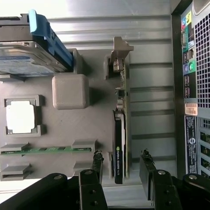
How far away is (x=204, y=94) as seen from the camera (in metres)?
0.208

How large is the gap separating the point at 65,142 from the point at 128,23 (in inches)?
8.75

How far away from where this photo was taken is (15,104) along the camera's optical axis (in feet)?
0.888

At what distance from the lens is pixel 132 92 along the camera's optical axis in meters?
0.287

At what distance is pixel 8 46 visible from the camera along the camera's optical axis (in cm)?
14.0

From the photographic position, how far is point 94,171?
10.5 cm

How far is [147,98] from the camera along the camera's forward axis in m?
0.287

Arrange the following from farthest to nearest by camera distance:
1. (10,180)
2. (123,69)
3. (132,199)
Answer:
(132,199) > (10,180) > (123,69)

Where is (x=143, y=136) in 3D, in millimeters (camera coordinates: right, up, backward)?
(65, -54, -288)

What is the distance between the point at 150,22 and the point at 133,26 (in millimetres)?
30

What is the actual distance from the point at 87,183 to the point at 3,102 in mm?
238

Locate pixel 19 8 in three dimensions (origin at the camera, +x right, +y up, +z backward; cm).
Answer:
(-14.1, 15.9, -29.0)

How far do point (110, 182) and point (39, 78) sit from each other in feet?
0.686

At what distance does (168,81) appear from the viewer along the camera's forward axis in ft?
0.934

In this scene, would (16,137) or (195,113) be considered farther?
(16,137)

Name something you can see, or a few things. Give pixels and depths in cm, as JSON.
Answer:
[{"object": "silver bracket", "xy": [118, 56], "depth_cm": 18.8}, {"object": "holder tray", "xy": [44, 83], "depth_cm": 28.4}, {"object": "gpu", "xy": [119, 131], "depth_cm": 20.7}]

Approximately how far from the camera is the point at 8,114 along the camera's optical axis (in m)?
0.269

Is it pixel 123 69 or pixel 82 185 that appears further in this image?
pixel 123 69
